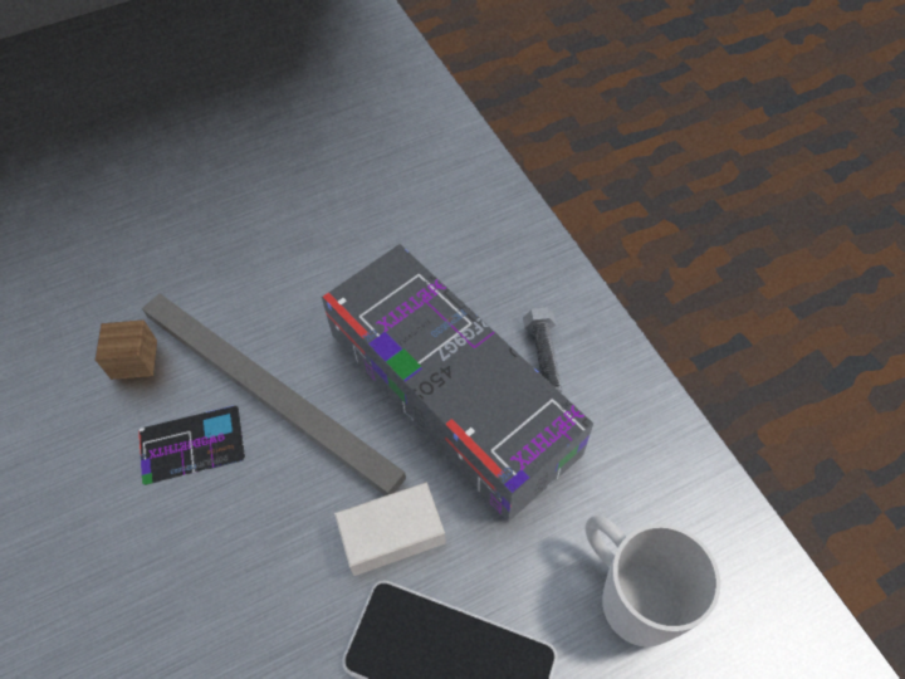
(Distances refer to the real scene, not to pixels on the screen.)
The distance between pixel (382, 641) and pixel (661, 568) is 21.7 cm.
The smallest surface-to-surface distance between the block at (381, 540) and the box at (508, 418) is 3.3 cm.
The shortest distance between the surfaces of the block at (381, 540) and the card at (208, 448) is 10.2 cm.
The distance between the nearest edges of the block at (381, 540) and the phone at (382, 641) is 1.2 cm.
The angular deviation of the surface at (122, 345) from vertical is 90 degrees.
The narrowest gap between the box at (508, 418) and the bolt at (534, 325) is 1.2 cm.
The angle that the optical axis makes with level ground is 59 degrees.
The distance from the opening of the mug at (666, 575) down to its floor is 7.9 cm.
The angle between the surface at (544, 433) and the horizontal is 0 degrees.
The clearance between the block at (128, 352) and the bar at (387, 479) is 1.2 cm.
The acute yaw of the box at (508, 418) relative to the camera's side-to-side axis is 49 degrees.
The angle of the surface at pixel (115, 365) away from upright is 0 degrees.
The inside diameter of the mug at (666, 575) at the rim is 6.5 cm.
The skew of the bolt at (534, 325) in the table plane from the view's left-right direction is 84 degrees.
